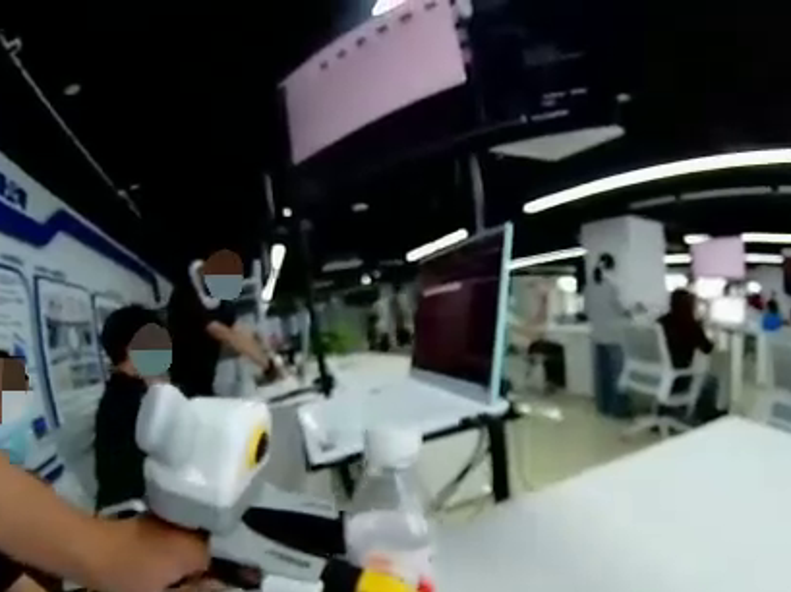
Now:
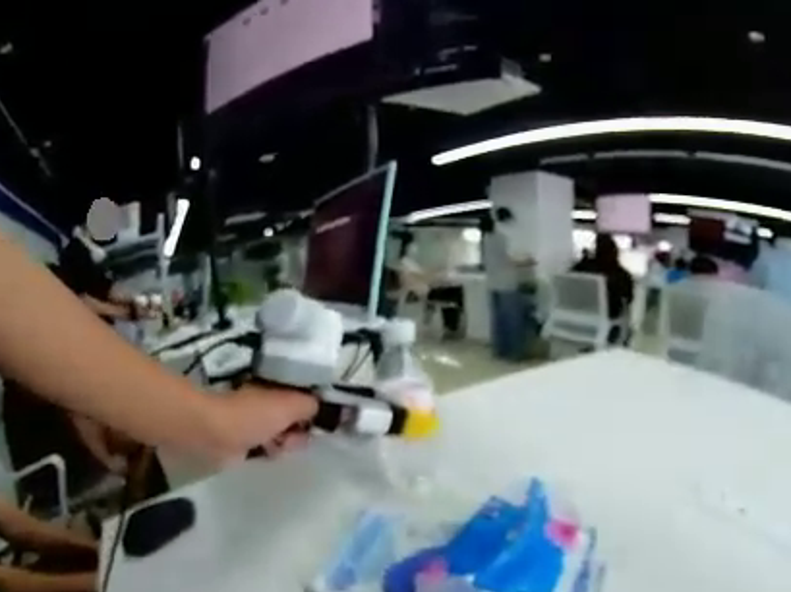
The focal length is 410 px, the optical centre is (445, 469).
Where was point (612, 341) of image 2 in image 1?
[714, 395]
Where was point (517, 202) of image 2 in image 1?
[612, 248]
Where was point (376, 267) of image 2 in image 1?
[497, 342]
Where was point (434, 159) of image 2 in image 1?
[526, 207]
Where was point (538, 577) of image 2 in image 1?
out of view
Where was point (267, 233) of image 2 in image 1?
[365, 280]
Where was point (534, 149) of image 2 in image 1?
[623, 194]
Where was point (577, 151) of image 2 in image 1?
[664, 193]
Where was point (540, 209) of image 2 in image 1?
[633, 255]
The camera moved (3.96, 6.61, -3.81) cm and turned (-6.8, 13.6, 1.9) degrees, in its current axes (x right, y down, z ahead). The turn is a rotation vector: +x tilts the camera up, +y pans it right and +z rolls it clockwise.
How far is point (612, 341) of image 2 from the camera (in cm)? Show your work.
Same point in image 1: (714, 395)
Lens distortion: too large to triangulate
Depth ≈ 280.3 cm
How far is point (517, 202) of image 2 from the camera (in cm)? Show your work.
Same point in image 1: (612, 248)
Lens distortion: too large to triangulate
Depth ≈ 462.2 cm
